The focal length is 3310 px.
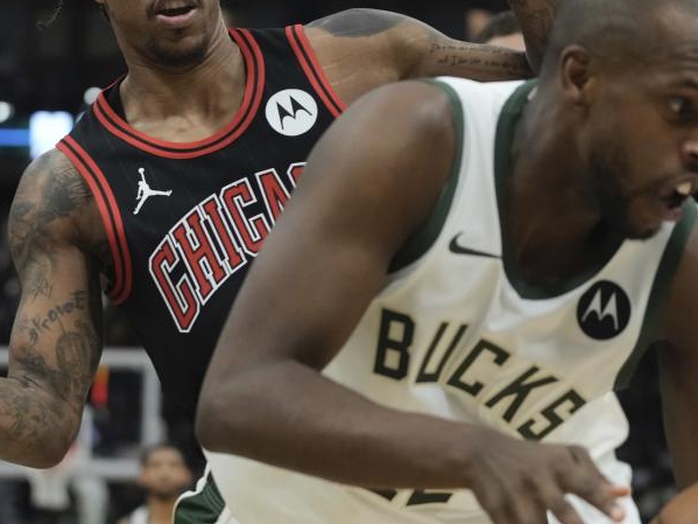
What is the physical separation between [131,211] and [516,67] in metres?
1.25

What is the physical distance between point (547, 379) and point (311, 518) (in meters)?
0.59

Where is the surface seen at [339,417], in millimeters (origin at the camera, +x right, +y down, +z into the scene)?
(-14, 237, 5069)

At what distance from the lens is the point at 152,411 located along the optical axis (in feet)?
98.0

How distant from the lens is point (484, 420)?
6.21 m

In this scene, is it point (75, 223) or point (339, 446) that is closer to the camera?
point (339, 446)

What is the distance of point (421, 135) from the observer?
223 inches

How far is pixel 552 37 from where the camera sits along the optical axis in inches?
227

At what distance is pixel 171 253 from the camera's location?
7868 mm

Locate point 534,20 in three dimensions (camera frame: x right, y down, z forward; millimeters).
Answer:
(451, -587, 8038)

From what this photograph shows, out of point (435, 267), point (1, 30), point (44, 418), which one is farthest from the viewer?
point (1, 30)

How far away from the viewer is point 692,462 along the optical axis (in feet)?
20.8

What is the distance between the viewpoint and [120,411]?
30549mm

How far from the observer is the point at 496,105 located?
5.98 meters

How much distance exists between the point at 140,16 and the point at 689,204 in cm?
253

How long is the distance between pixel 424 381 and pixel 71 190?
213 centimetres

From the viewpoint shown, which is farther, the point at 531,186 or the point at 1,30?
the point at 1,30

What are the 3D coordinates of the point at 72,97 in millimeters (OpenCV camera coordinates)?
(-3756, -2235, 44987)

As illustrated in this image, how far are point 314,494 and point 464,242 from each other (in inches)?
29.5

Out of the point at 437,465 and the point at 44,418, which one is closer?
the point at 437,465

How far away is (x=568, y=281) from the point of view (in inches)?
236

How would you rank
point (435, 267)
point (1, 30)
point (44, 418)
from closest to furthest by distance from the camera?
point (435, 267) < point (44, 418) < point (1, 30)

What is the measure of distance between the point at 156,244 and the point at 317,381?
273 centimetres
